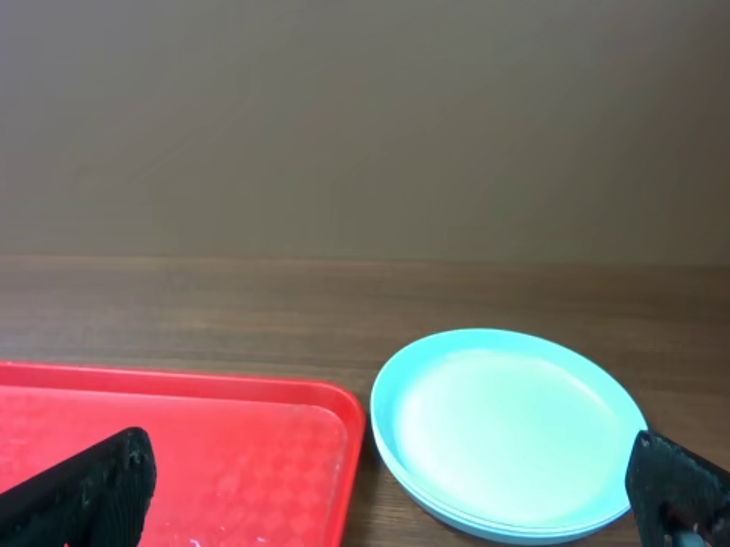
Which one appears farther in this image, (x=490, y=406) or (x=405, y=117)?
(x=405, y=117)

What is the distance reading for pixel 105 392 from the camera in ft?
1.36

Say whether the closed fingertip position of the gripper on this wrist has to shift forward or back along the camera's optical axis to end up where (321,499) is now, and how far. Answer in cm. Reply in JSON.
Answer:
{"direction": "forward", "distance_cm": 21.4}

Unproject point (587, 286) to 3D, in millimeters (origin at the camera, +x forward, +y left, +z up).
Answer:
(549, -255, -15)

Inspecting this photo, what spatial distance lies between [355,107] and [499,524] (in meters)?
0.46

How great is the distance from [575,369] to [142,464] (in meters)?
0.35

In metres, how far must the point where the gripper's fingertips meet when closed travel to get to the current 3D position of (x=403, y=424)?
0.27

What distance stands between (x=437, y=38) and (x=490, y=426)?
40.2cm

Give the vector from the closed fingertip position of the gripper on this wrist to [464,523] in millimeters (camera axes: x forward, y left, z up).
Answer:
(175, -50, -104)

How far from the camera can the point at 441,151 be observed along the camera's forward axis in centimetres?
57.5

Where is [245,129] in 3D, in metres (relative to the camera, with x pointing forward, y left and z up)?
(0.598, 0.142, 0.172)

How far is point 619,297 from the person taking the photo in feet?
1.72

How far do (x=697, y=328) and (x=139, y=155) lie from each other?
661 millimetres

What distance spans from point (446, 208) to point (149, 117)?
377mm

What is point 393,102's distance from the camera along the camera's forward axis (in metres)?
0.56

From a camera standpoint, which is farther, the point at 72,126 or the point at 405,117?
the point at 72,126

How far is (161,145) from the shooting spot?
0.62 metres

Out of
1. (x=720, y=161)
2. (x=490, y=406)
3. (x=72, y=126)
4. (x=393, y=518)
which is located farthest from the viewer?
(x=72, y=126)

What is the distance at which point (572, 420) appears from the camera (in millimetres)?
352

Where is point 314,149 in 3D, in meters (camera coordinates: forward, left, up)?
(0.596, 0.060, 0.149)

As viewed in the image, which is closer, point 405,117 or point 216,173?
point 405,117

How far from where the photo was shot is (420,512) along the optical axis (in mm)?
296

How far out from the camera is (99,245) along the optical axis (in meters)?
0.70

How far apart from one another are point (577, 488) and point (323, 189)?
0.44 metres

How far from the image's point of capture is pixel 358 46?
539 millimetres

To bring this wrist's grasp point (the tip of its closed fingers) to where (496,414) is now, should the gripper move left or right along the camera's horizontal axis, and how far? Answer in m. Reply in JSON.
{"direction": "right", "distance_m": 0.093}

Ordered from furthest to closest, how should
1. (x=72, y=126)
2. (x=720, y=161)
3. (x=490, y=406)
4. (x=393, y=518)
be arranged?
1. (x=72, y=126)
2. (x=720, y=161)
3. (x=490, y=406)
4. (x=393, y=518)
